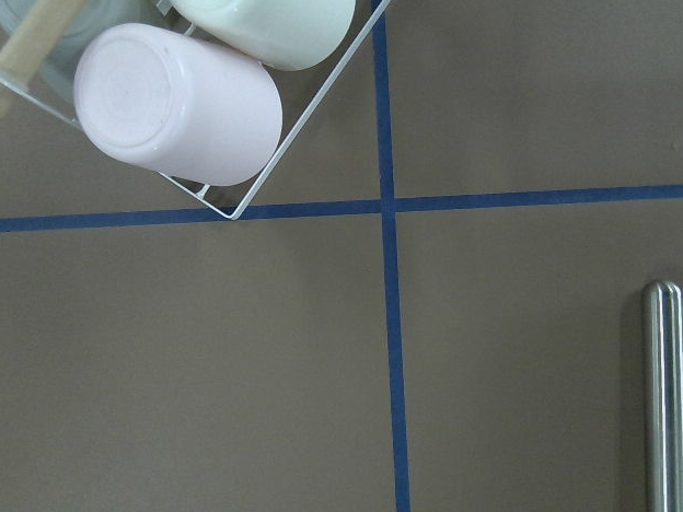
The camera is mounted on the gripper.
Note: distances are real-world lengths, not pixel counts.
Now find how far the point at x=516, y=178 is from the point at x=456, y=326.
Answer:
Approx. 11.3 centimeters
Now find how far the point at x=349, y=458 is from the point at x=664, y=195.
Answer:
Approx. 29.1 centimeters
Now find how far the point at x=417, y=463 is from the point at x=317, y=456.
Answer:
Approx. 7.0 centimeters
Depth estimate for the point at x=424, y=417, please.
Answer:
Approx. 35.9 centimeters
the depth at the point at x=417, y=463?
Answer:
Approx. 35.8 centimeters
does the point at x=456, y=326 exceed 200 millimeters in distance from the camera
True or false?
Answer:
True
